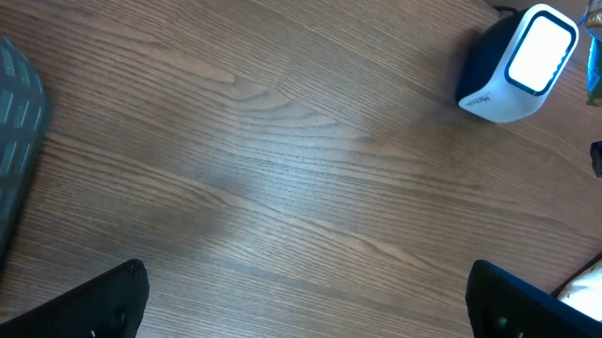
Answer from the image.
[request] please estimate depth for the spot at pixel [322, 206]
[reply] 0.365 m
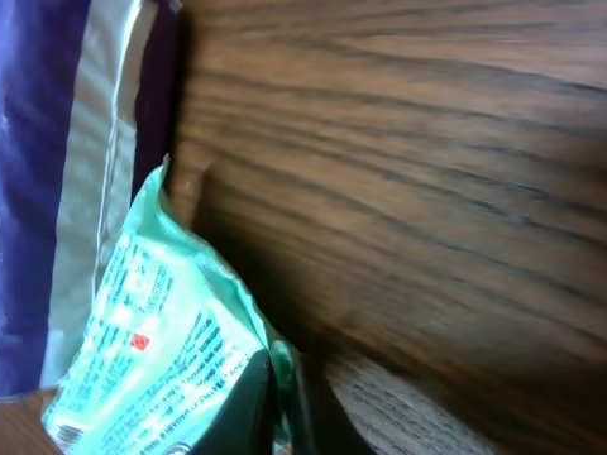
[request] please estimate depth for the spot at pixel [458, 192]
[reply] 0.090 m
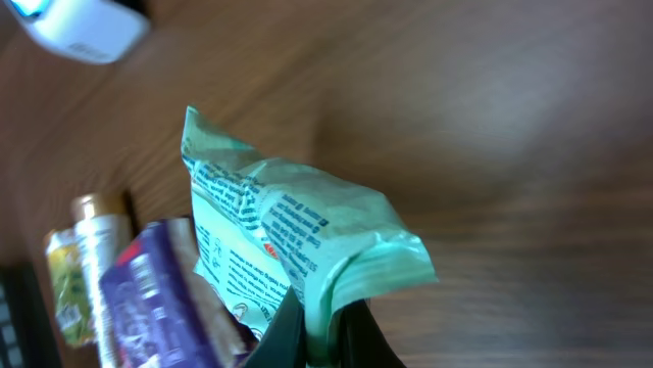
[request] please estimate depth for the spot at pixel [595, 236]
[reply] 0.147 m
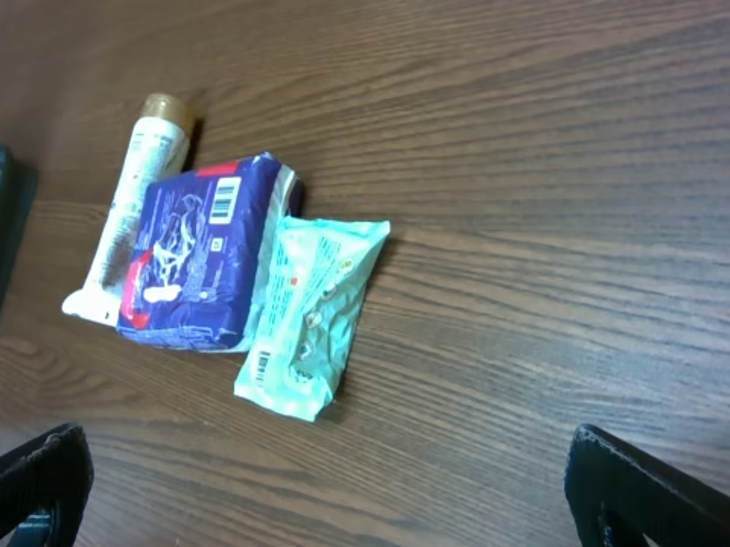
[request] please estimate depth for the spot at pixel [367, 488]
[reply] 0.283 m
